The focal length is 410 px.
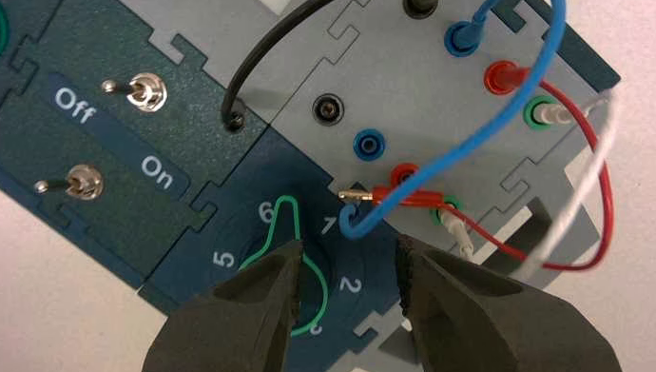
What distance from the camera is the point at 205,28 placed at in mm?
165

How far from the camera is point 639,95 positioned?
0.799 ft

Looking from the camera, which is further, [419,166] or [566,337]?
[419,166]

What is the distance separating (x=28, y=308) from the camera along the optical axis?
12.12 inches

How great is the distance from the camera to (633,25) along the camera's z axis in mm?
234

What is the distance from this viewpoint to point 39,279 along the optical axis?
0.985 ft

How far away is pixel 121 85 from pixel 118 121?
28 millimetres

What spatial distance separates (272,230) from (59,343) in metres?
0.264

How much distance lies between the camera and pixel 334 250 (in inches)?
7.42

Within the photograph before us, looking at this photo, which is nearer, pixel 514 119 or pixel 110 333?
pixel 514 119

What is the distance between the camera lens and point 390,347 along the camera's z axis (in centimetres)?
20.3

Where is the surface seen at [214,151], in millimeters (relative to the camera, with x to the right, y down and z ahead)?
(-50, -15, 179)

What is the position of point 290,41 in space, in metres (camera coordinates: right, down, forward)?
(-0.015, -0.059, 0.165)

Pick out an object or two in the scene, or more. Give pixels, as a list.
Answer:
- blue wire (497, 125)
- white wire (596, 162)
- red plug (407, 195)

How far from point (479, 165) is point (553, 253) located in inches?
2.16

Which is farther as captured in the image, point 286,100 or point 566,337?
point 286,100

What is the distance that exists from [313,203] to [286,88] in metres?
0.051

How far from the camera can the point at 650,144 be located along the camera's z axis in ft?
0.823
